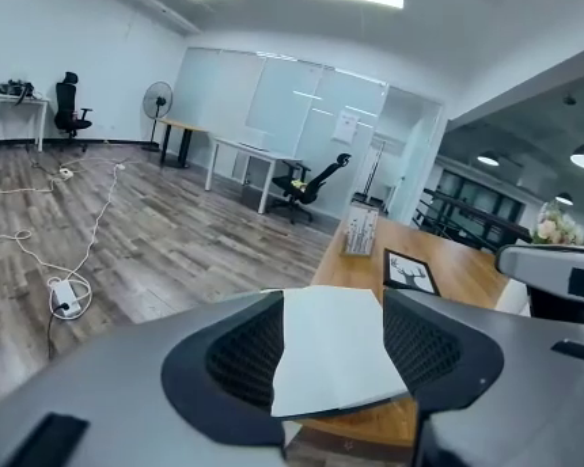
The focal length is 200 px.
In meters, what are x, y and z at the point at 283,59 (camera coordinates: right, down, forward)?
(-0.300, -3.091, 2.914)

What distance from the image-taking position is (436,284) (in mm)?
503

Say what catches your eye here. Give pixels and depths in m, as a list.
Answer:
- notebook (332,345): 0.279 m

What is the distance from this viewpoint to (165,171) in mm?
3144

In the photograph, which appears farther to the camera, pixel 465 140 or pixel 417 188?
pixel 465 140

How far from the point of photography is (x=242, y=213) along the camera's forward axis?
260.1cm

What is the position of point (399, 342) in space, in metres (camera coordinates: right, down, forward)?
(0.044, 0.050, 0.079)

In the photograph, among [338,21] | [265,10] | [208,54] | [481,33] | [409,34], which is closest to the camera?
[481,33]

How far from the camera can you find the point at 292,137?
3.279 metres

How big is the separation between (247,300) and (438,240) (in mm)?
1086

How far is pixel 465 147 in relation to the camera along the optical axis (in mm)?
3634

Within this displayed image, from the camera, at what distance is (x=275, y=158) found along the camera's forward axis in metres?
2.459

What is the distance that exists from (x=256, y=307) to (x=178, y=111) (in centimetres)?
523.5

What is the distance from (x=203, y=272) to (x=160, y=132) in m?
4.254

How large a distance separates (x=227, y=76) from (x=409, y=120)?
12.140ft

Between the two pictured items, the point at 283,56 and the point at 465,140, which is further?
the point at 465,140

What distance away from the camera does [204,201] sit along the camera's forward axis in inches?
101.96

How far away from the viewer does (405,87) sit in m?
2.401
